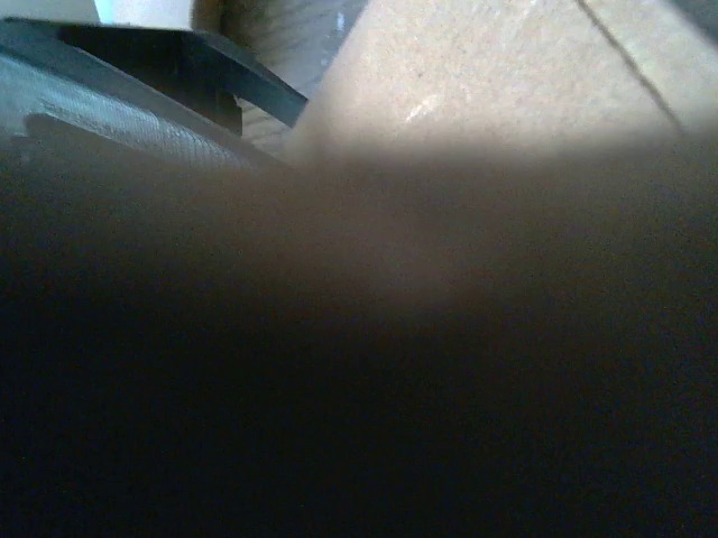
The range from the camera to pixel <295, 22> is 23 cm.
Between pixel <52, 35> and pixel <108, 46>, the nearer to the camera turns out to be pixel <52, 35>.
Pixel <95, 103> sits 9 cm from the camera.
From the viewpoint of this photo, pixel <163, 131> is 9 cm away.
The distance between the camera and pixel <99, 94> comes out to 9 cm.
From the lens, pixel <168, 83> is about 15 cm away.
